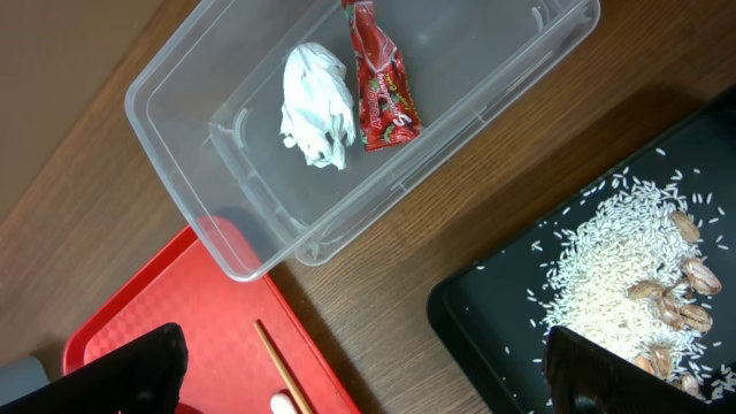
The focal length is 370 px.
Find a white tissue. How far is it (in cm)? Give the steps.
Location: (317, 99)
Edges: (315, 164), (323, 47)
Size in pixels = sqrt((323 - 315)**2 + (164 - 47)**2) = 117 px
True size ~ 9.9 cm
Distance from the camera = focal length * true size / size in pixels = 370 * 9.9 / 117 = 31.3 cm
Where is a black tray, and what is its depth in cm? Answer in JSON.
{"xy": [481, 311], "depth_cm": 30.6}
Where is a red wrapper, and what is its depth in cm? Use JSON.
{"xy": [392, 125], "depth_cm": 30.1}
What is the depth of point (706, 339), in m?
0.259
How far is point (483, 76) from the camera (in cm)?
30.4
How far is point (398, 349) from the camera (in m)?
0.328
